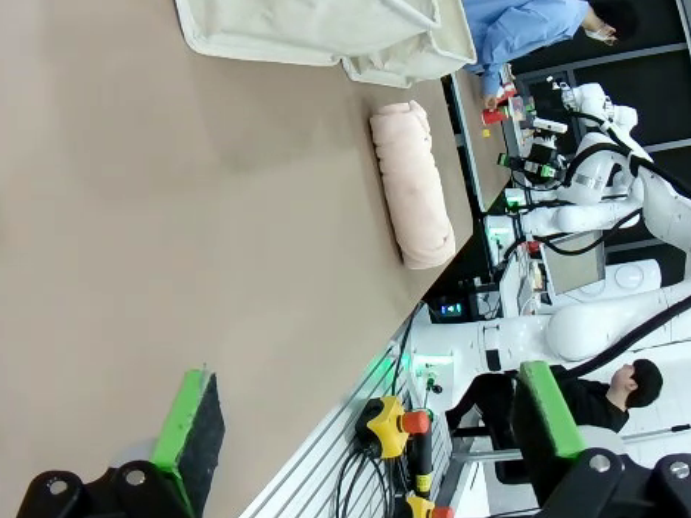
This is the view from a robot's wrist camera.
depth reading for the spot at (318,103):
22 inches
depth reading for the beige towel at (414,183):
26 inches
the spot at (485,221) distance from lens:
83 inches
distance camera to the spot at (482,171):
88 inches
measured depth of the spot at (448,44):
32 inches
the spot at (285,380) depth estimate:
16 inches
